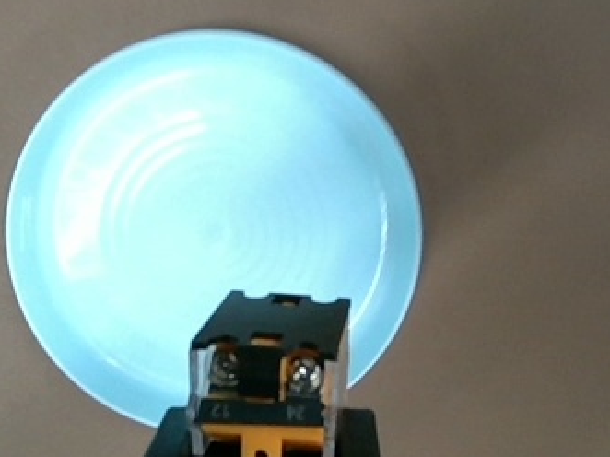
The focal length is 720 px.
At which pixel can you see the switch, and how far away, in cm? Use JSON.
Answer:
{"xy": [266, 384], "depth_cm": 13.6}

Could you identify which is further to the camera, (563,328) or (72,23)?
(563,328)

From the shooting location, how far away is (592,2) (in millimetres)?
325

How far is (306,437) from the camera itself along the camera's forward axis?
132mm

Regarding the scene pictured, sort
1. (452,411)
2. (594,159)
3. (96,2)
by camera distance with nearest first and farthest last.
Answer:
(96,2), (594,159), (452,411)

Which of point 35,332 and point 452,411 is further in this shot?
point 452,411

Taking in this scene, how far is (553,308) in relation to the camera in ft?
1.165

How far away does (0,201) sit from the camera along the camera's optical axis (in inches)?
13.20

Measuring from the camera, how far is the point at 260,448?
133mm

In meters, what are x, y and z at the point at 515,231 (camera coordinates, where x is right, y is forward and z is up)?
(0.102, 0.346, -0.001)

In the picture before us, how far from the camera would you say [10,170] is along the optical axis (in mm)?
332

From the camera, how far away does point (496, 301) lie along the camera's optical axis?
35.3 cm

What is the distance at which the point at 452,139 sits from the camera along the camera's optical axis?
1.103 ft

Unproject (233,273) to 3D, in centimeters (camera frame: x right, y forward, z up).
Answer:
(-3.4, 33.8, -2.1)

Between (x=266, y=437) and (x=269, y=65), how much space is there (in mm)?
213

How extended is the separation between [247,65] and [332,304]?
175 millimetres

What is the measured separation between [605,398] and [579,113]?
0.147 meters

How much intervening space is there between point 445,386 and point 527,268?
0.237ft
